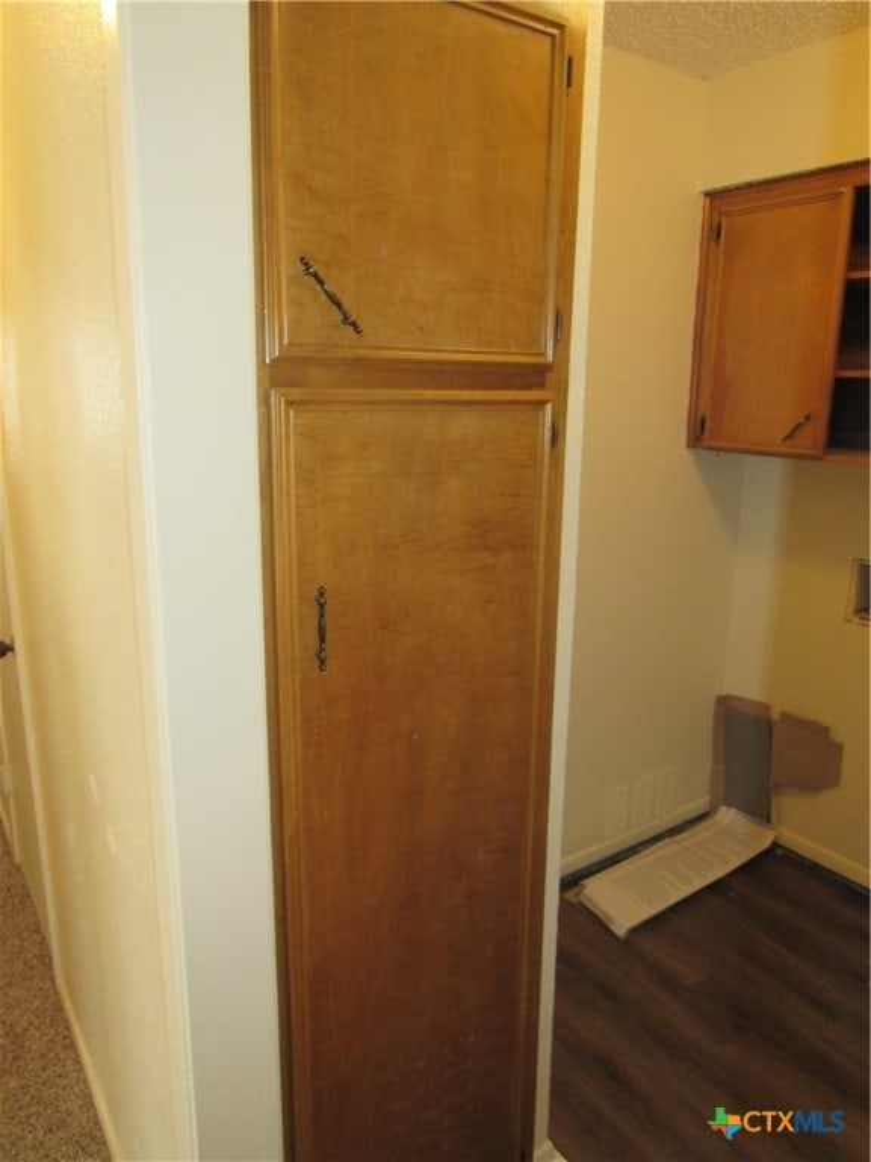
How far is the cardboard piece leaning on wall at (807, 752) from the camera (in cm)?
283.8
